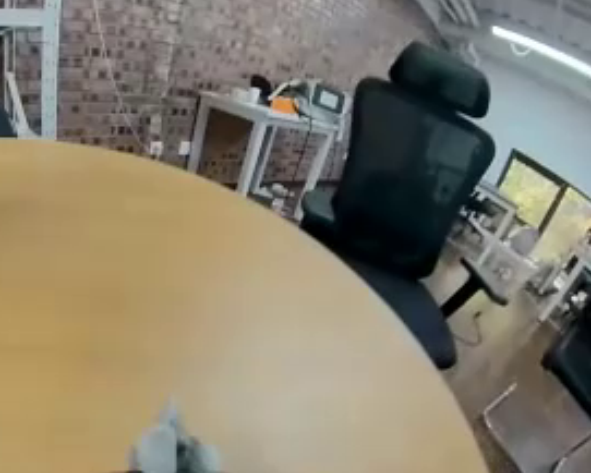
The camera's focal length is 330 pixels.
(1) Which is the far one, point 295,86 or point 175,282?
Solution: point 295,86
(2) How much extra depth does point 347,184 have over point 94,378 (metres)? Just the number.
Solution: 1.10
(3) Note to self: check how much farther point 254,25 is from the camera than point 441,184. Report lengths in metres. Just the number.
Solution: 1.06
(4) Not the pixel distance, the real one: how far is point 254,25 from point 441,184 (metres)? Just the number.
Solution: 1.84
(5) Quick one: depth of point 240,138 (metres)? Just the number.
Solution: 2.67
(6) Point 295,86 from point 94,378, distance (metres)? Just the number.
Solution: 2.45
